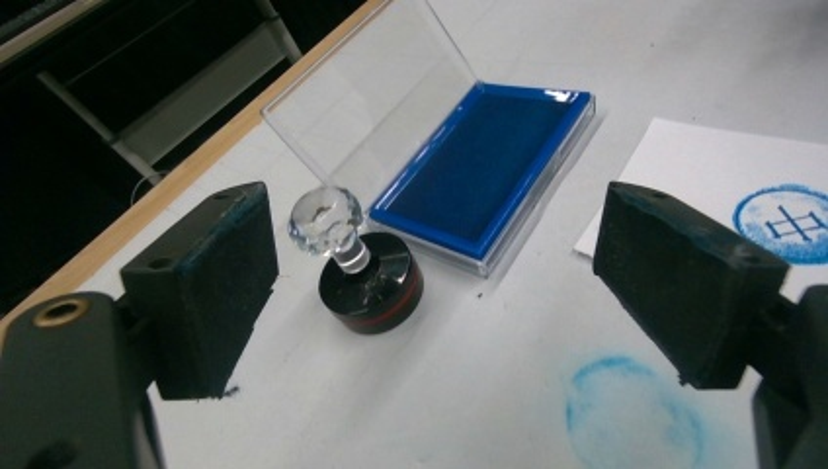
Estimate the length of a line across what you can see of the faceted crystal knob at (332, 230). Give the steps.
Actual size ~ 3.0 cm
Edge pixels: (320, 254), (352, 194)
Size in the image = sqrt((352 - 320)**2 + (254 - 194)**2) = 68 px
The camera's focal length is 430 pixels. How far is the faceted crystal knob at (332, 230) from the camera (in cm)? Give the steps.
Depth = focal length * actual size / size in the image = 430 * 3.0 / 68 = 19.0 cm
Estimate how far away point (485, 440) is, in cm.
17.2
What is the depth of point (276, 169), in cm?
35.9
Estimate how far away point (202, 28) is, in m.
1.517
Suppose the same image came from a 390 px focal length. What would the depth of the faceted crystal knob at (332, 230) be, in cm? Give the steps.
Depth = focal length * actual size / size in the image = 390 * 3.0 / 68 = 17.2 cm
